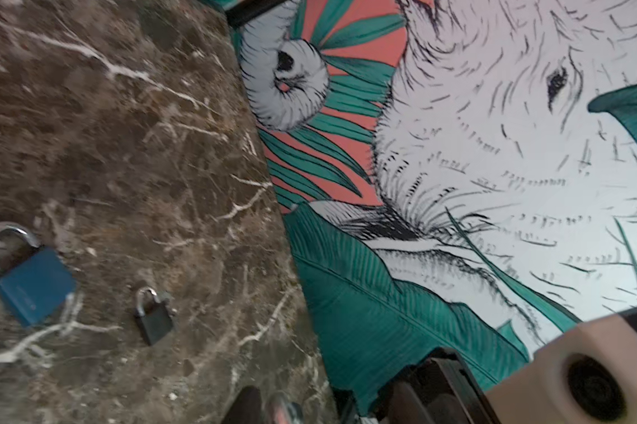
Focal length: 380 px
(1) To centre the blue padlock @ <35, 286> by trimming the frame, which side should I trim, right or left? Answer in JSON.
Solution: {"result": "right"}
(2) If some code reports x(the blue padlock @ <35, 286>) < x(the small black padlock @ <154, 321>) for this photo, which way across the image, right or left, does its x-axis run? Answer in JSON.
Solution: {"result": "right"}
